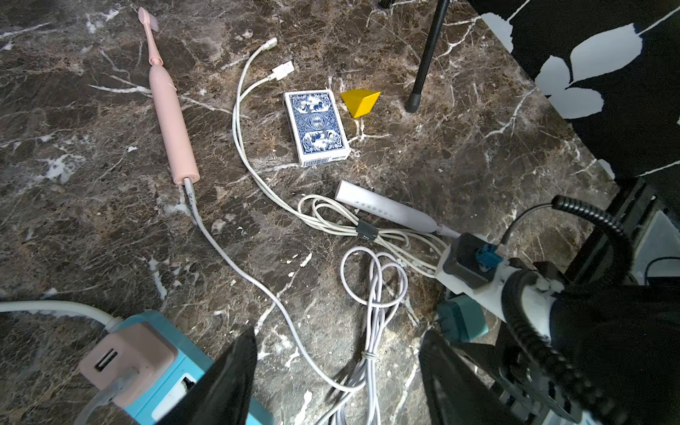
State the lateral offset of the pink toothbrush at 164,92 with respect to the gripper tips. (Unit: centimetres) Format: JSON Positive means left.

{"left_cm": 18.9}

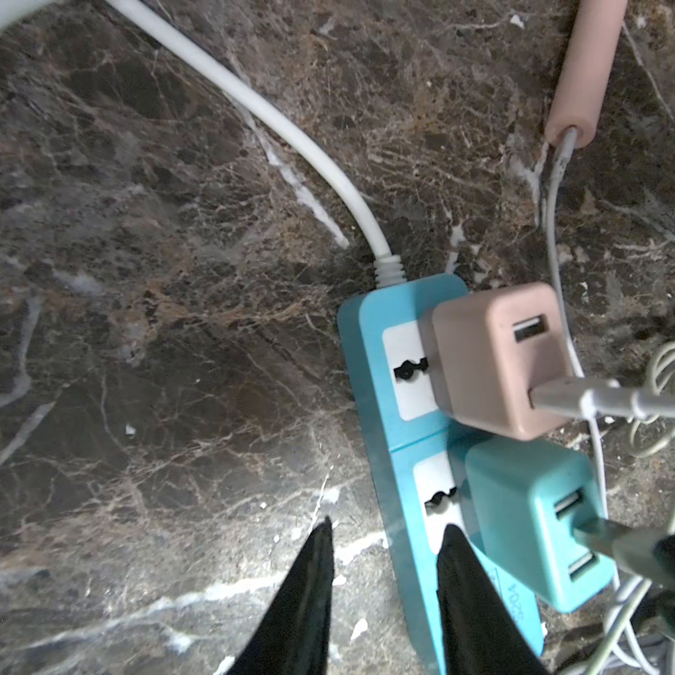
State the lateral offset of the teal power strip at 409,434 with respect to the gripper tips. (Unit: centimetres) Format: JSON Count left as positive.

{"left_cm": -1.1}

